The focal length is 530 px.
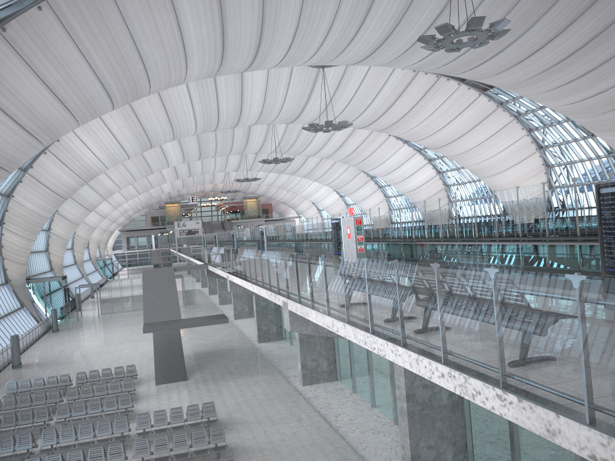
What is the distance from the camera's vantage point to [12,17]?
2025cm

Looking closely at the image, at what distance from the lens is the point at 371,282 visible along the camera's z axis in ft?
23.8

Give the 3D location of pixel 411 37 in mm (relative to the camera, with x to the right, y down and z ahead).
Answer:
(5998, -11114, 30657)

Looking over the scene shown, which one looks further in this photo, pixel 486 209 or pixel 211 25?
pixel 211 25

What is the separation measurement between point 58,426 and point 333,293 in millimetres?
15667

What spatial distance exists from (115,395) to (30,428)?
3429mm

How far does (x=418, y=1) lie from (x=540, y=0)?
6.81 metres

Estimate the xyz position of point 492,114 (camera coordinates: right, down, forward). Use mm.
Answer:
(16904, -10603, 48593)

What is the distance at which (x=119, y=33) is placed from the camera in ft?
76.7

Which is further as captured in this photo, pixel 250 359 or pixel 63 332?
pixel 63 332

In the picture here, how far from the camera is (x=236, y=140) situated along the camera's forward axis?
62618 mm

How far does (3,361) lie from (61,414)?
1449 centimetres

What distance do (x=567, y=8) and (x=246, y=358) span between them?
2573 cm

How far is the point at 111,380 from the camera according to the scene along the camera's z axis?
2404 centimetres

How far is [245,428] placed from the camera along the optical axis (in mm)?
17938

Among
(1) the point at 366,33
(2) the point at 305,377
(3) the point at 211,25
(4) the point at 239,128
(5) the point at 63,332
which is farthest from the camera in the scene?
(4) the point at 239,128

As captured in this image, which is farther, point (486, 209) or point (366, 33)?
point (366, 33)

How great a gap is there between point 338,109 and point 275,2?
76.6 feet

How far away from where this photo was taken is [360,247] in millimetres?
17298

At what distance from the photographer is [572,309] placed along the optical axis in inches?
149

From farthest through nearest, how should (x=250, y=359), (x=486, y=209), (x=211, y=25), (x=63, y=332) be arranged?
(x=63, y=332)
(x=250, y=359)
(x=211, y=25)
(x=486, y=209)

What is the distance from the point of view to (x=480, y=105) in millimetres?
47837

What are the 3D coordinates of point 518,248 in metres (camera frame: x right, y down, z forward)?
(4.55, 0.38, 11.48)
